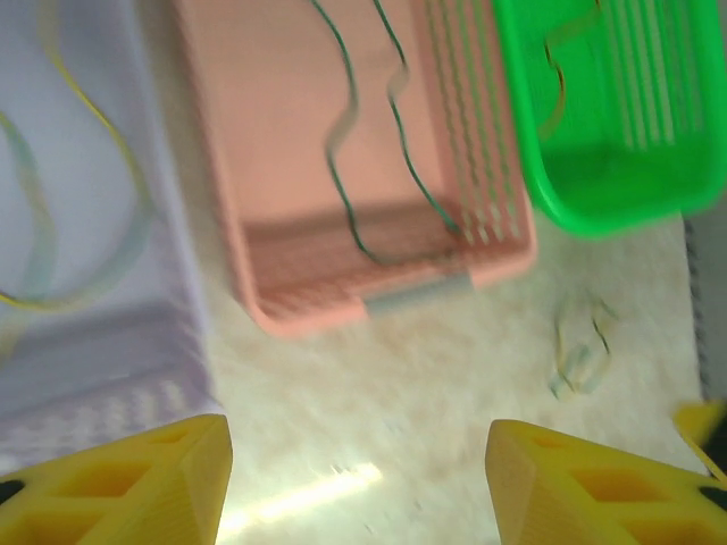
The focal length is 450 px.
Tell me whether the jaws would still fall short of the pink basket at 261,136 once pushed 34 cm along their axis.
No.
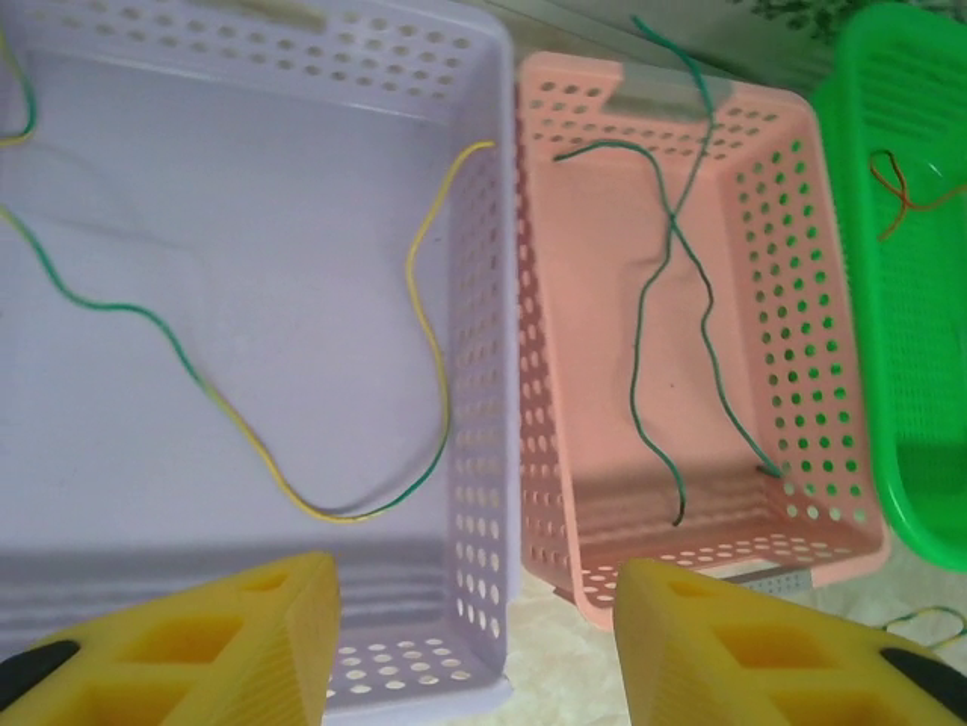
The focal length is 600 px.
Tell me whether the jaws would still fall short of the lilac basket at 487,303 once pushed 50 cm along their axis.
No.
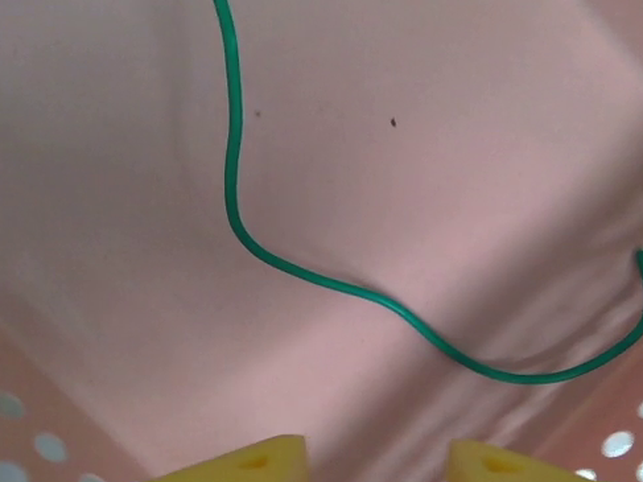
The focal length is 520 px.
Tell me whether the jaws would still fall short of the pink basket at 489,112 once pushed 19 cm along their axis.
No.
